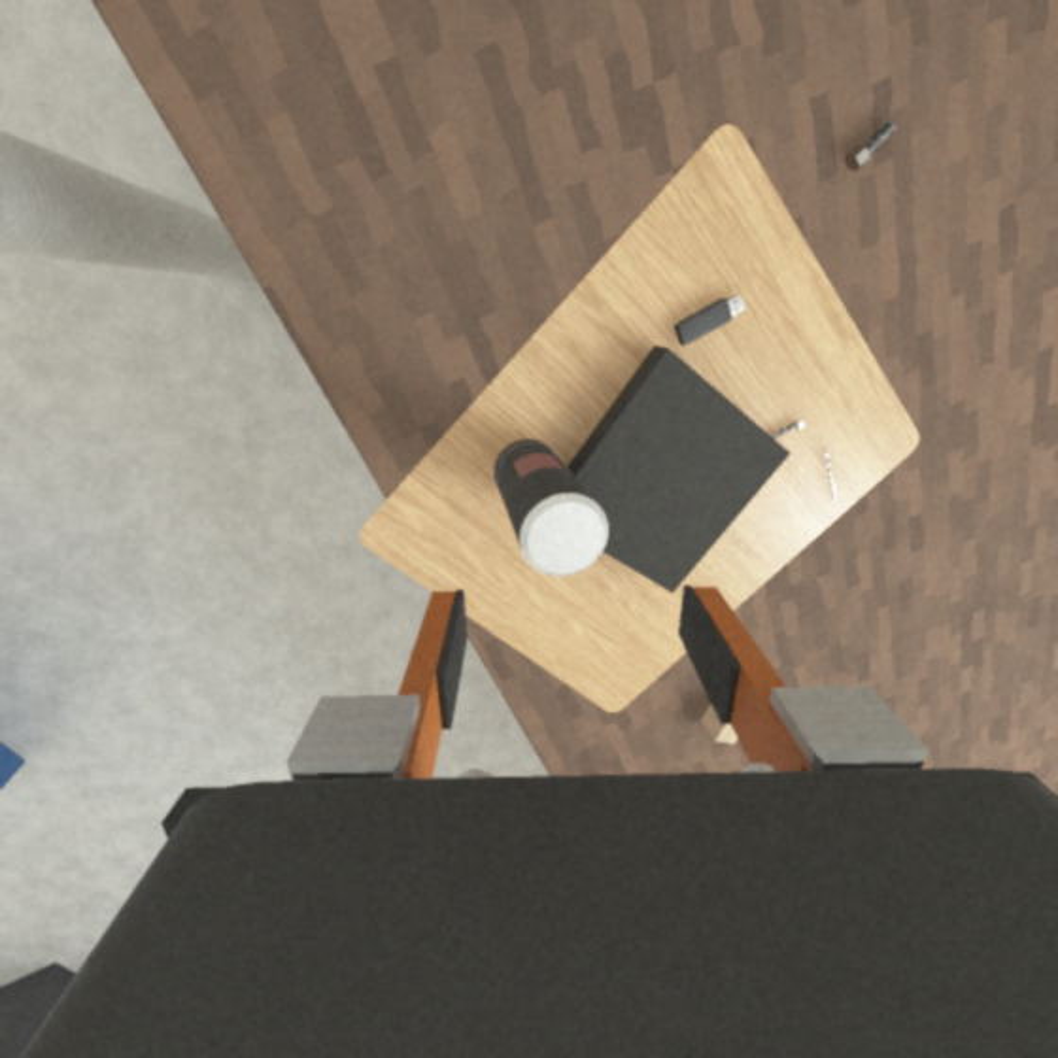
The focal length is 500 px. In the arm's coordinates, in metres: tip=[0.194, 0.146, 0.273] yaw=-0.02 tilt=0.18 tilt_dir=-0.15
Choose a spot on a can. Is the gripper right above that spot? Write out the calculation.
Can: at (548, 509)
Going straight down, the gripper lands at: (472, 397)
Gap right in the picture ≈ 0.029 m
Gap up in the picture ≈ -0.039 m
Picture right, in the arm's axes = (cos(yaw), sin(yaw)) = (cos(-0.02), sin(-0.02)) = (1.000, -0.020)
Picture up, in the arm's axes = (-sin(yaw), cos(yaw)) = (0.020, 1.000)
Move = gap right × picture right + gap up × picture up = 0.029 × (1.000, -0.020) + (-0.039) × (0.020, 1.000) = (0.028, -0.040) m
Target = tip + move = (0.194, 0.146) + (0.028, -0.040) = (0.222, 0.106) m
Distance to move = √(0.028² + (-0.040)²) = 0.049 m
Lined up (within 0.02 m)? 0.049 ≥ 0.02, so no
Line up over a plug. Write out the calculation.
Plug: at (707, 320)
Going straight down, the gripper lands at: (472, 397)
Gap right in the picture ≈ 0.178 m
Gap up in the picture ≈ 0.051 m
Picture right, in the arm's axes = (cos(yaw), sin(yaw)) = (cos(-0.02), sin(-0.02)) = (1.000, -0.020)
Picture up, in the arm's axes = (-sin(yaw), cos(yaw)) = (0.020, 1.000)
Move = gap right × picture right + gap up × picture up = 0.178 × (1.000, -0.020) + 0.051 × (0.020, 1.000) = (0.179, 0.047) m
Target = tip + move = (0.194, 0.146) + (0.179, 0.047) = (0.373, 0.193) m
Distance to move = √(0.179² + 0.047²) = 0.185 m
Lined up already (within 0.02 m)? 0.185 ≥ 0.02, so no
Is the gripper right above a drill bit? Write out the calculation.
Drill bit: at (830, 475)
Going straight down, the gripper lands at: (472, 397)
Gap right in the picture ≈ 0.323 m
Gap up in the picture ≈ -0.084 m
Picture right, in the arm's axes = (cos(yaw), sin(yaw)) = (cos(-0.02), sin(-0.02)) = (1.000, -0.020)
Picture up, in the arm's axes = (-sin(yaw), cos(yaw)) = (0.020, 1.000)
Move = gap right × picture right + gap up × picture up = 0.323 × (1.000, -0.020) + (-0.084) × (0.020, 1.000) = (0.321, -0.090) m
Target = tip + move = (0.194, 0.146) + (0.321, -0.090) = (0.515, 0.056) m
Distance to move = √(0.321² + (-0.090)²) = 0.333 m
Lined up (within 0.02 m)? 0.333 ≥ 0.02, so no
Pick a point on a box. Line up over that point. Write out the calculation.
Box: at (673, 467)
Going straight down, the gripper lands at: (472, 397)
Gap right in the picture ≈ 0.155 m
Gap up in the picture ≈ -0.058 m
Picture right, in the arm's axes = (cos(yaw), sin(yaw)) = (cos(-0.02), sin(-0.02)) = (1.000, -0.020)
Picture up, in the arm's axes = (-sin(yaw), cos(yaw)) = (0.020, 1.000)
Move = gap right × picture right + gap up × picture up = 0.155 × (1.000, -0.020) + (-0.058) × (0.020, 1.000) = (0.154, -0.061) m
Target = tip + move = (0.194, 0.146) + (0.154, -0.061) = (0.348, 0.085) m
Distance to move = √(0.154² + (-0.061)²) = 0.166 m
Lined up already (within 0.02 m)? 0.166 ≥ 0.02, so no
